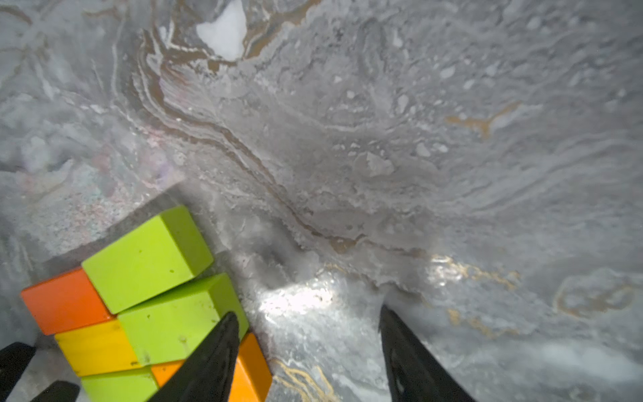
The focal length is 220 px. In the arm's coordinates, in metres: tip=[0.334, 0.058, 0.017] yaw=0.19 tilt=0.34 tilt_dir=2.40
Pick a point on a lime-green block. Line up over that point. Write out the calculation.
Lime-green block: at (161, 254)
Spot straight below the gripper: (317, 309)
Gap right in the picture ~ -0.065 m
Gap up in the picture ~ 0.026 m
Picture right, in the arm's axes = (cos(yaw), sin(yaw)) = (cos(0.19), sin(0.19)) = (0.982, 0.189)
Picture up, in the arm's axes = (-sin(yaw), cos(yaw)) = (-0.189, 0.982)
Move = gap right * picture right + gap up * picture up = -0.065 * (0.982, 0.189) + 0.026 * (-0.189, 0.982) = (-0.069, 0.013) m
Goal = tip + move = (0.334, 0.058) + (-0.069, 0.013) = (0.265, 0.071) m
Distance to move = sqrt((-0.069)**2 + 0.013**2) = 0.070 m
Lined up before the move (within 0.02 m)? 0.070 >= 0.02, so no
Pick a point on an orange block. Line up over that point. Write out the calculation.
Orange block: at (63, 302)
Spot straight below the gripper: (317, 309)
Gap right in the picture ~ -0.134 m
Gap up in the picture ~ -0.007 m (as if seen from straight overhead; perspective puts the point's pixel above the landing spot)
Picture right, in the arm's axes = (cos(yaw), sin(yaw)) = (cos(0.19), sin(0.19)) = (0.982, 0.189)
Picture up, in the arm's axes = (-sin(yaw), cos(yaw)) = (-0.189, 0.982)
Move = gap right * picture right + gap up * picture up = -0.134 * (0.982, 0.189) + (-0.007) * (-0.189, 0.982) = (-0.130, -0.032) m
Goal = tip + move = (0.334, 0.058) + (-0.130, -0.032) = (0.204, 0.026) m
Distance to move = sqrt((-0.130)**2 + (-0.032)**2) = 0.134 m
Lined up before the move (within 0.02 m)? 0.134 >= 0.02, so no
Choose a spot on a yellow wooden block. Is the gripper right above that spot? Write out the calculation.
Yellow wooden block: at (97, 349)
Spot straight below the gripper: (317, 309)
Gap right in the picture ~ -0.120 m
Gap up in the picture ~ -0.034 m
Picture right, in the arm's axes = (cos(yaw), sin(yaw)) = (cos(0.19), sin(0.19)) = (0.982, 0.189)
Picture up, in the arm's axes = (-sin(yaw), cos(yaw)) = (-0.189, 0.982)
Move = gap right * picture right + gap up * picture up = -0.120 * (0.982, 0.189) + (-0.034) * (-0.189, 0.982) = (-0.111, -0.056) m
Goal = tip + move = (0.334, 0.058) + (-0.111, -0.056) = (0.223, 0.002) m
Distance to move = sqrt((-0.111)**2 + (-0.056)**2) = 0.124 m
Lined up (within 0.02 m)? 0.124 >= 0.02, so no
